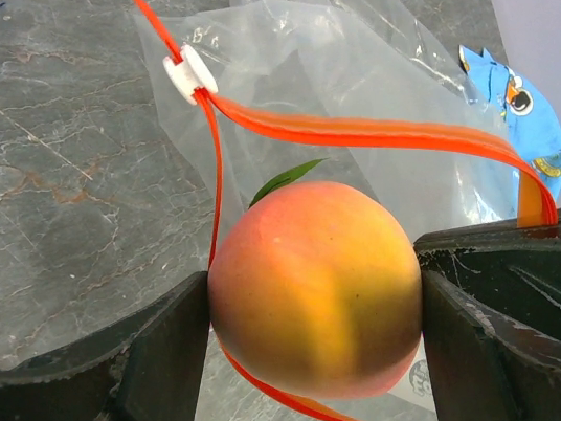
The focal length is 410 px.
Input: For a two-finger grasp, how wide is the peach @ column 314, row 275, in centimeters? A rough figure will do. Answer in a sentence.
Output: Width-wise, the peach @ column 314, row 275 comes in at 7 cm.
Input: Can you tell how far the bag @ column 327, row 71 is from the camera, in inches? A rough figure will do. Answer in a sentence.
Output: Relative to the camera, the bag @ column 327, row 71 sits at a depth of 14 in.
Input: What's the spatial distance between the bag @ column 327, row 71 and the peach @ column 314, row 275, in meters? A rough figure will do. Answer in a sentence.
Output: The straight-line distance between the bag @ column 327, row 71 and the peach @ column 314, row 275 is 0.29 m.
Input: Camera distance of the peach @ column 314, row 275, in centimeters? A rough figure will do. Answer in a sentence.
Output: From the viewpoint of this photo, the peach @ column 314, row 275 is 12 cm away.
